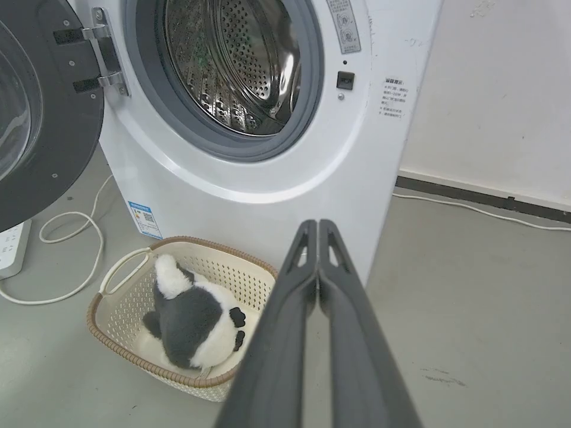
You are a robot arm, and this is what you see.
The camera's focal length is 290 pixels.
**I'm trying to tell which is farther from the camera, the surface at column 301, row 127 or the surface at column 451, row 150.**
The surface at column 451, row 150.

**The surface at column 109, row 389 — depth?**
54.4 cm.

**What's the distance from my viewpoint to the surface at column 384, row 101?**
36.0 cm.

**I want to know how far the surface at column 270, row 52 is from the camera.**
76.0 cm.

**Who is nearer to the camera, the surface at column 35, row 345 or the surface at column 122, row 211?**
The surface at column 35, row 345.

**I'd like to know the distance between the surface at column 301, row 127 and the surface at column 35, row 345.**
68.3 cm.

